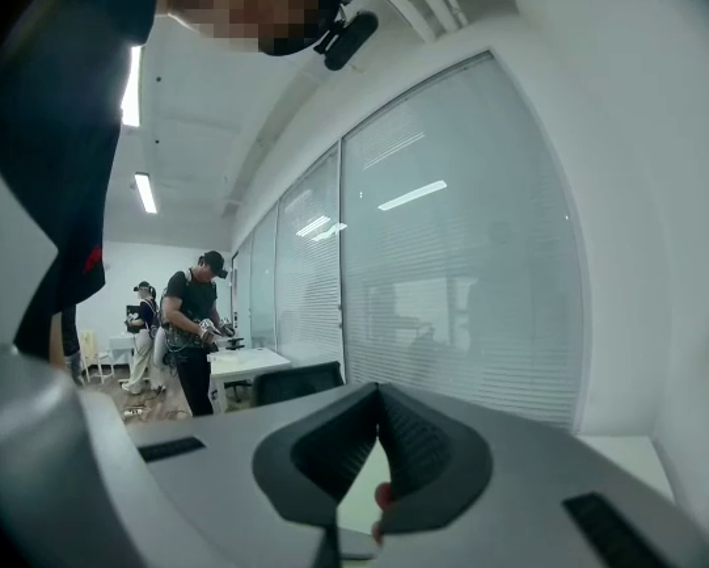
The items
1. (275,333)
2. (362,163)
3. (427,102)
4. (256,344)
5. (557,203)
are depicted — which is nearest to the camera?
(557,203)

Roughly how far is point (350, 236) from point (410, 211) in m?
0.399

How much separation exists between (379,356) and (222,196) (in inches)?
169.53

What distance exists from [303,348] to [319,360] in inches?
8.82

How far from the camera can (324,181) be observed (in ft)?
4.465

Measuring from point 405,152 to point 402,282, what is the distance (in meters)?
0.635

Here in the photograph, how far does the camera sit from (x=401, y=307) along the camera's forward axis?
0.826m

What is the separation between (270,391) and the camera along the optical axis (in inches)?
21.90

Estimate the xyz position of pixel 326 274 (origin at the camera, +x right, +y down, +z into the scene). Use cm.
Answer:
(-17.5, -5.8, 125.5)

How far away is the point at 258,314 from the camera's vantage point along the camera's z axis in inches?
93.06

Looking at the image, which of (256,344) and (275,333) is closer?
(275,333)

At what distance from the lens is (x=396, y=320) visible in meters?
0.846

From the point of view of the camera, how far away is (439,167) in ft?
2.310

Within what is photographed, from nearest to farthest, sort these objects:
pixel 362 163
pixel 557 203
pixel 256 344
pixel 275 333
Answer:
pixel 557 203 < pixel 362 163 < pixel 275 333 < pixel 256 344

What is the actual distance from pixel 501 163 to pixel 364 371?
3.616 ft

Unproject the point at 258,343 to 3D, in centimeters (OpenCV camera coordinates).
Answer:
(-121.5, 73.4, 236.0)

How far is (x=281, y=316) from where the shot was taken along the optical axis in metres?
1.797

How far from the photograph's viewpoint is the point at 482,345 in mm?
565

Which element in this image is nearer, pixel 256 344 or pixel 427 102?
pixel 427 102

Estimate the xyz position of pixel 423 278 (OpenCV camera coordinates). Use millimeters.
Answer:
(275, -21, 751)

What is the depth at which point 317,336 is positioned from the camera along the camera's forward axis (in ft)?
4.325

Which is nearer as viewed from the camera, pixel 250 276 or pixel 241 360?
pixel 241 360

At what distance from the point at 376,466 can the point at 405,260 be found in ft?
2.424
